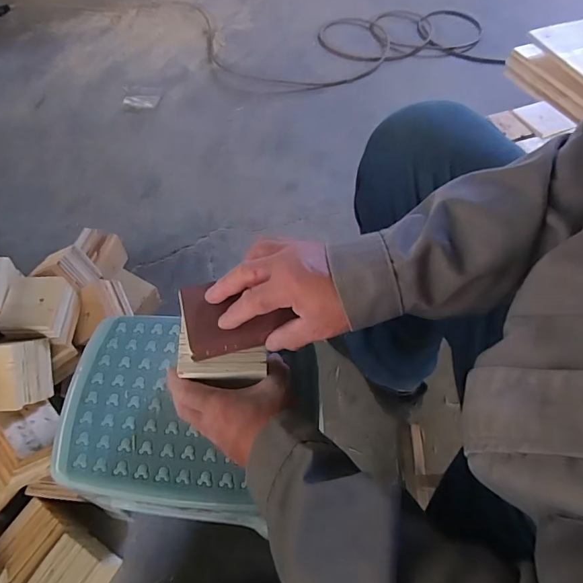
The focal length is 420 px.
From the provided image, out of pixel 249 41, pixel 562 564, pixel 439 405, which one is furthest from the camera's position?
pixel 249 41

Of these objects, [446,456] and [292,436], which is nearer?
[292,436]

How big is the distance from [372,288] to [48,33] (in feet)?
5.538

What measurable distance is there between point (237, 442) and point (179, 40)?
5.276ft

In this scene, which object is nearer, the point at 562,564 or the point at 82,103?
the point at 562,564

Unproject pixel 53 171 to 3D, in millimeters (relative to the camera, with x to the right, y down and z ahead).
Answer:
(-673, -339, 1128)

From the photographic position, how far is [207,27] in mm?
1484

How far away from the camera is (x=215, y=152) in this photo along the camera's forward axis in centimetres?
114.1

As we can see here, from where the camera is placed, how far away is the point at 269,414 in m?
0.393

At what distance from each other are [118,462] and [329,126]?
3.385 ft

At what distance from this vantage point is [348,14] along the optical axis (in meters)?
1.523

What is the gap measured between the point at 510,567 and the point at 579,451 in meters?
0.151

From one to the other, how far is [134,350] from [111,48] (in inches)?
50.13

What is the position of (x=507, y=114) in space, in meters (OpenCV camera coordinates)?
(0.451, -0.373, 0.910)

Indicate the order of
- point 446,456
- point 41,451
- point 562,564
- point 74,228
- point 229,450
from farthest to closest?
point 74,228
point 446,456
point 41,451
point 229,450
point 562,564

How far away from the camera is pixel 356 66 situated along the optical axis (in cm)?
137.3

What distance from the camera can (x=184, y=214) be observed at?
1.022 metres

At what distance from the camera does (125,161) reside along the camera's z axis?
1150 mm

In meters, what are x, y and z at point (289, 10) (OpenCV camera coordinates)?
(-0.012, -1.047, 1.543)

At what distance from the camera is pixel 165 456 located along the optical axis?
0.467 metres

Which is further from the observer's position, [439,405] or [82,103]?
[82,103]

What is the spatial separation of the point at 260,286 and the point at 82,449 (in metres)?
0.298

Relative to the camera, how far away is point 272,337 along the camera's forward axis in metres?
0.400
